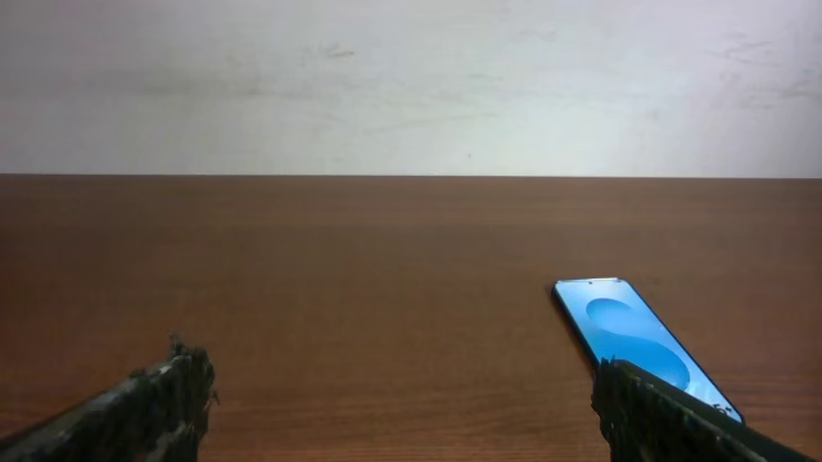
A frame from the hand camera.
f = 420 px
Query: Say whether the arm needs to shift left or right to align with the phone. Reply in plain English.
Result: Easy: right.
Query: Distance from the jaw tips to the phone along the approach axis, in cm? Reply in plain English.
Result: The phone is 19.8 centimeters ahead.
